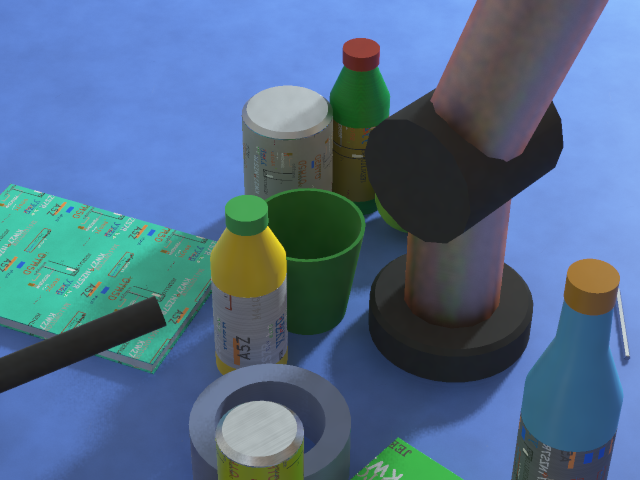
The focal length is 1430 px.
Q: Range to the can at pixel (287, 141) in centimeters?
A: ~112.7cm.
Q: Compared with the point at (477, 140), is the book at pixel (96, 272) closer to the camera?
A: No.
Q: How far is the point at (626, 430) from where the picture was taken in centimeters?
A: ~103.3cm.
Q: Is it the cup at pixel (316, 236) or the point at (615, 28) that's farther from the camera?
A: The point at (615, 28).
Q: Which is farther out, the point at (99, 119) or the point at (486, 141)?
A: The point at (99, 119).
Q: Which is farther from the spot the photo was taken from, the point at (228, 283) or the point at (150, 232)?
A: The point at (150, 232).
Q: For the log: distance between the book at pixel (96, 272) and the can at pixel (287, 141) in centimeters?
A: ~18.7cm.
